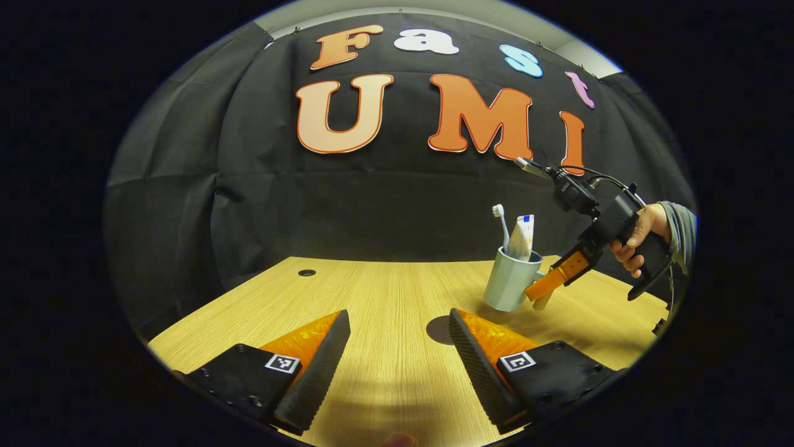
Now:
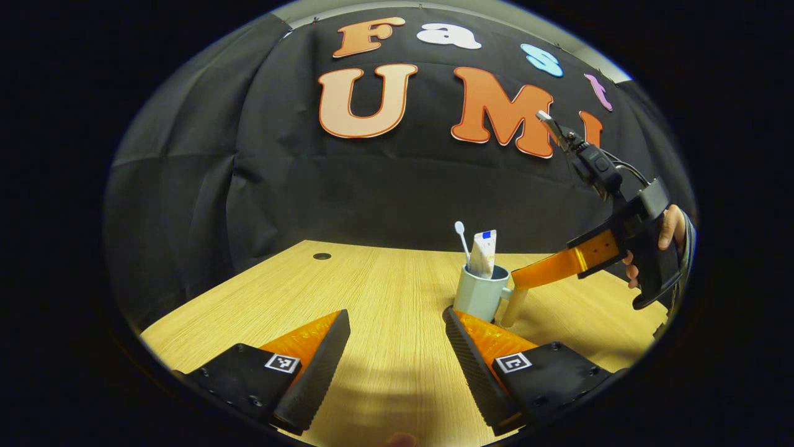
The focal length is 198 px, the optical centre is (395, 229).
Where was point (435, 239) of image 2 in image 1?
[418, 252]
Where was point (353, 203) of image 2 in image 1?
[335, 219]
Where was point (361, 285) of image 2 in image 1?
[345, 300]
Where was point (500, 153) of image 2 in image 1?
[478, 160]
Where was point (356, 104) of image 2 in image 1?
[334, 118]
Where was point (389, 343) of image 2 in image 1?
[372, 357]
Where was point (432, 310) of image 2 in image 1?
[415, 323]
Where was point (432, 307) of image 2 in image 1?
[416, 320]
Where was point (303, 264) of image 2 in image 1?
[289, 281]
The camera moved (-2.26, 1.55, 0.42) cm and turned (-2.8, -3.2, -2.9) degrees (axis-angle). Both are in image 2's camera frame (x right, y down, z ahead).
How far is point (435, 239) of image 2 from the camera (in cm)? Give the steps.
Same point in image 1: (418, 252)
Lens distortion: small
Without the rotation = (418, 252) rotated by (2.8, 3.2, 2.9) degrees = (428, 244)
Shift in x = 428 - 435 = -7 px, too small to triangulate
Estimated depth ≈ 64.4 cm
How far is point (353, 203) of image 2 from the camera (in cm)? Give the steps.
Same point in image 1: (335, 219)
Lens distortion: small
Without the rotation = (335, 219) rotated by (2.8, 3.2, 2.9) degrees = (347, 207)
Shift in x = 347 - 353 = -6 px, too small to triangulate
Estimated depth ≈ 60.8 cm
